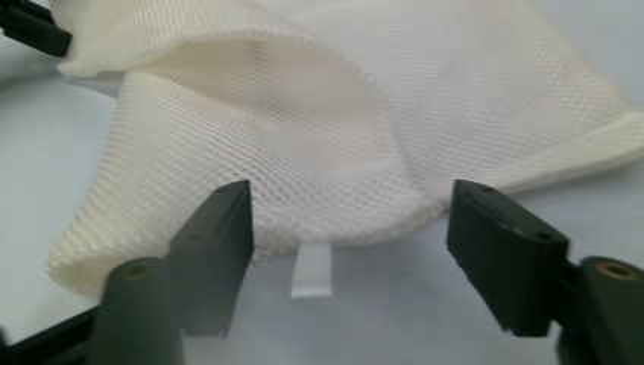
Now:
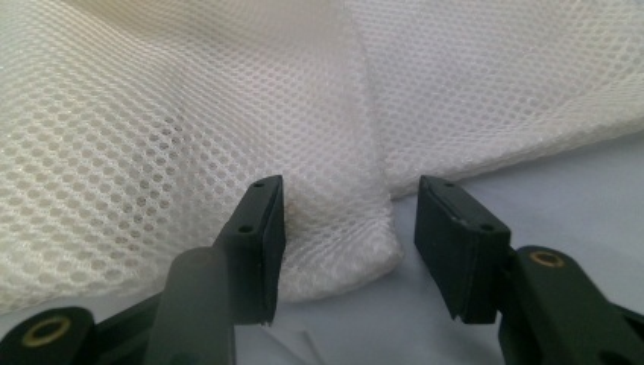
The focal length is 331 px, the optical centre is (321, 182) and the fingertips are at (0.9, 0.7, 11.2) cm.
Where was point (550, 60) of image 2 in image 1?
[534, 117]
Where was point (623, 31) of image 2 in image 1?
[589, 96]
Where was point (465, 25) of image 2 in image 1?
[468, 90]
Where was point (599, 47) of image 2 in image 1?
[571, 108]
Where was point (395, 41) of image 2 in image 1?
[415, 103]
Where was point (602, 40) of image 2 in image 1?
[573, 103]
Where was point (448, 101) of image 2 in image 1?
[455, 147]
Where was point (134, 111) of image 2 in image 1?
[227, 148]
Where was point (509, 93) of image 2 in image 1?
[501, 142]
